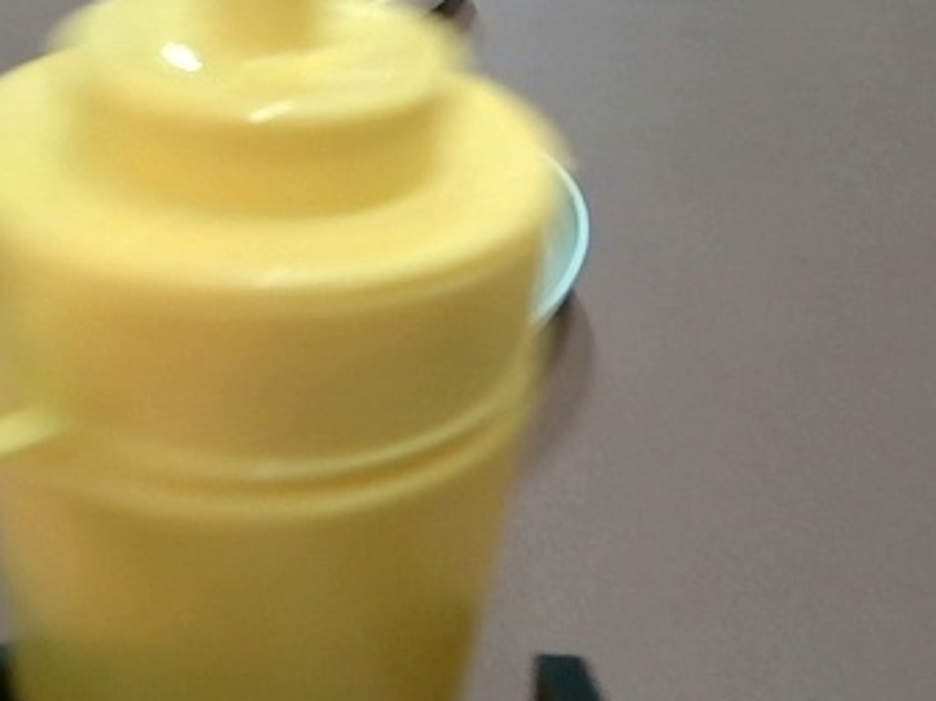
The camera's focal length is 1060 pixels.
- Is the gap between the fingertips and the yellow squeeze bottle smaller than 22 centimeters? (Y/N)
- Y
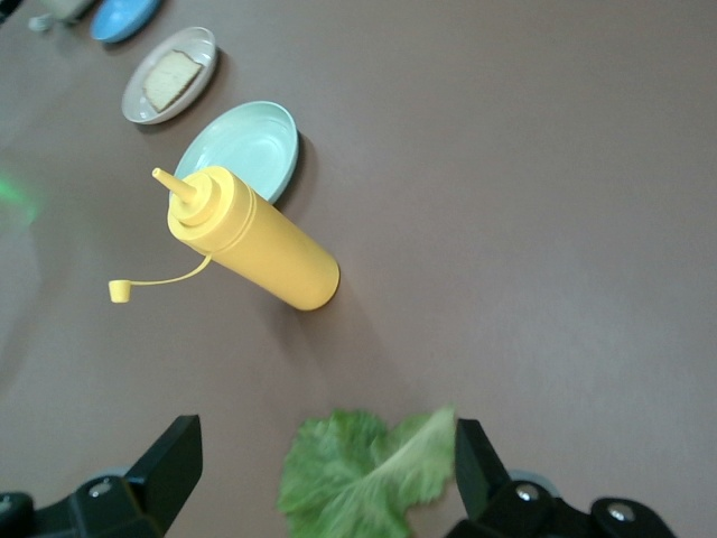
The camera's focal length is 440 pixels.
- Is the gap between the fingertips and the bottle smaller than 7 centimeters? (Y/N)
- N
